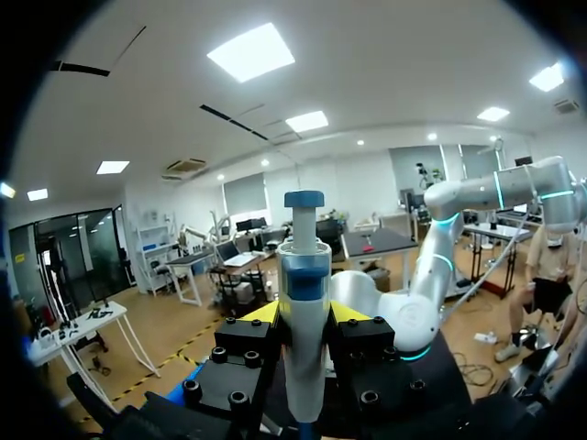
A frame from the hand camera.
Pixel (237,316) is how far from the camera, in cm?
Roughly 218.7cm.

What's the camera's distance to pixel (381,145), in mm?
Roughly 4309mm.

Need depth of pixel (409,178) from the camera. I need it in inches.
Roughly 181.6in.

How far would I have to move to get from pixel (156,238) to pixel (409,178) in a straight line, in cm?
Roughly 669.3cm.

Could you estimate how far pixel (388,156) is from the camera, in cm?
Roughly 466.7cm.

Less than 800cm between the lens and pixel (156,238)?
Yes.

